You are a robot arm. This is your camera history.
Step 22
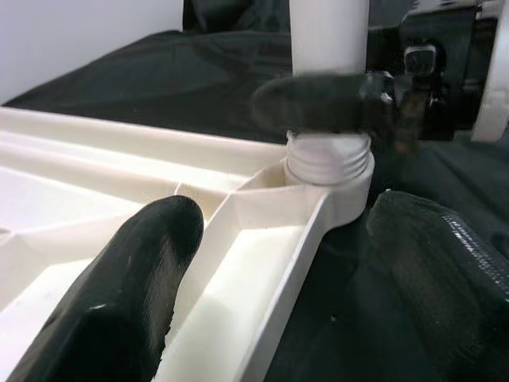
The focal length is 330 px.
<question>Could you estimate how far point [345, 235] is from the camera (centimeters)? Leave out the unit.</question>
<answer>20.5</answer>
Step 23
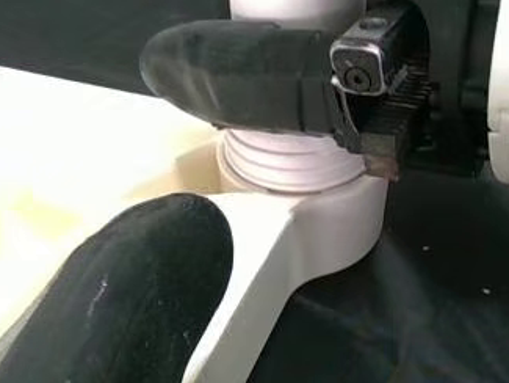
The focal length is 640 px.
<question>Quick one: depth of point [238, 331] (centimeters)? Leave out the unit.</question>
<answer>15.9</answer>
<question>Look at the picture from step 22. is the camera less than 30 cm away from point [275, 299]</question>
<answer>Yes</answer>
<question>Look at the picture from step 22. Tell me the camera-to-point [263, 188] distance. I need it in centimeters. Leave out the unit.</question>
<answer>19.9</answer>
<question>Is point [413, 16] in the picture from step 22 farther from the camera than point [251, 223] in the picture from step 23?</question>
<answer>No</answer>
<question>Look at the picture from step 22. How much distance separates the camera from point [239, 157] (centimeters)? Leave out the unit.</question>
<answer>21.7</answer>
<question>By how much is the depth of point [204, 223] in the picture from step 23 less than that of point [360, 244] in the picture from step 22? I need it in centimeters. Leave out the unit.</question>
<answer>10.4</answer>
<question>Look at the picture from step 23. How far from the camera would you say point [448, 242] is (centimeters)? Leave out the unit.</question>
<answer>21.2</answer>
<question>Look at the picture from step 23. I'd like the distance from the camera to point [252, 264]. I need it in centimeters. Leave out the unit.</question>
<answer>16.3</answer>
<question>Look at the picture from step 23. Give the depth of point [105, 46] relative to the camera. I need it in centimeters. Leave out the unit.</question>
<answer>31.4</answer>
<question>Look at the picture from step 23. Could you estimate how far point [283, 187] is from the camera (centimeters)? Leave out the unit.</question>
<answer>17.9</answer>
